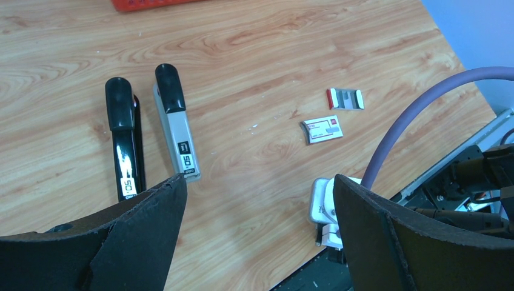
Along its longest axis, how long is the grey stapler at <176, 124>? Measure in m. Digits only.
0.147

I need to know which is nearer the camera, the small white-and-red box at <322, 128> or the grey stapler at <176, 124>.
grey stapler

